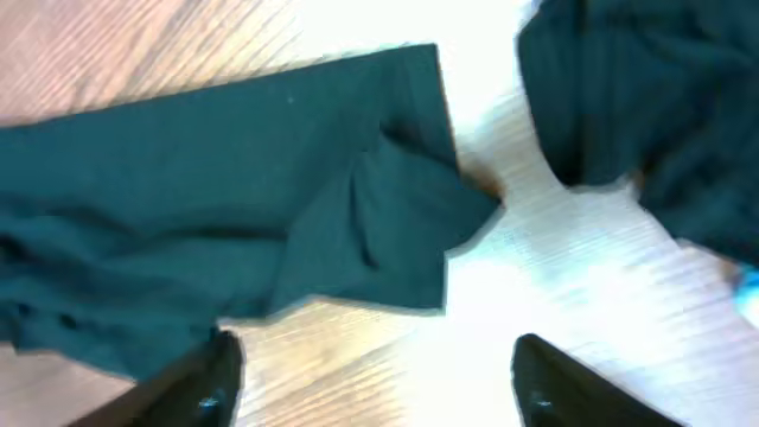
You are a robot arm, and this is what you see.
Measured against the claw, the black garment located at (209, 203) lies left.
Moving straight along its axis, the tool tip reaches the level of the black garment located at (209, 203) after 20.1 cm.
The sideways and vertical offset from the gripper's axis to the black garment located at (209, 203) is 13.1 cm left and 4.7 cm down.
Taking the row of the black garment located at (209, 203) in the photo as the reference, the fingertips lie below it.
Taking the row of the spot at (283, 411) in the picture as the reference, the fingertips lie above it.
